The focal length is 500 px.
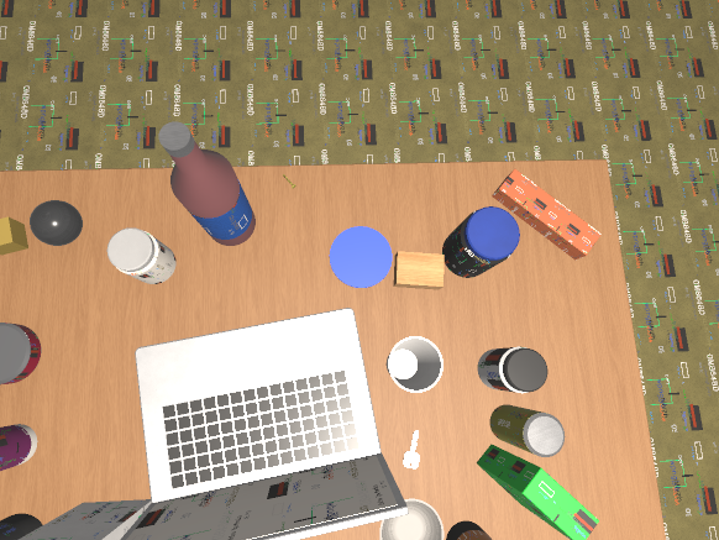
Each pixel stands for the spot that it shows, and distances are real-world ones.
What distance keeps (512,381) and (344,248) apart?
31.2 cm

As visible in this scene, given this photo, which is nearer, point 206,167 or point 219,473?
point 206,167

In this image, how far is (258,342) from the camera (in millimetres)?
730

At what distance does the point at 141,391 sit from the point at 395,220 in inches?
17.93

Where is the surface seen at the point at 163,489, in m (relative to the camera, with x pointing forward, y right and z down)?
(0.685, -0.270, 0.303)

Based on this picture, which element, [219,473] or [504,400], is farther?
[504,400]

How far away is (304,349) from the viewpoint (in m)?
0.73

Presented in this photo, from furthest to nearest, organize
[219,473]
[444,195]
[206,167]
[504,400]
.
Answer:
1. [444,195]
2. [504,400]
3. [219,473]
4. [206,167]

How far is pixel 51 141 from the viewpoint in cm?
151.0

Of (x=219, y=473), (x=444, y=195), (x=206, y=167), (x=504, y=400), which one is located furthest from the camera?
(x=444, y=195)

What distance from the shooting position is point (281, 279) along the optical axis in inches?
30.01

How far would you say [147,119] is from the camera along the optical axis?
154.5 cm

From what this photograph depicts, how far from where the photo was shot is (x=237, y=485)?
69.0cm

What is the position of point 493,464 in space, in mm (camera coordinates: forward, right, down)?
(680, 183, 264)

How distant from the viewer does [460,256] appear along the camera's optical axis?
0.70 m

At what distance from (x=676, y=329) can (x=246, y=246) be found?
4.609ft

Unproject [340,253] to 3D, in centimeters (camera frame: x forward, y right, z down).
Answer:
(77.2, -3.0, -2.5)

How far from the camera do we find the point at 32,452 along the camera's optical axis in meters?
0.69

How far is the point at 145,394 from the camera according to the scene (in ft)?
2.32

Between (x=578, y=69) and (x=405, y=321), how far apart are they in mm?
1376

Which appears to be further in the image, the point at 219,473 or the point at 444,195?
the point at 444,195

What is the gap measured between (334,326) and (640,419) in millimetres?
488

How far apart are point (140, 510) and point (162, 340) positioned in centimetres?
22.6
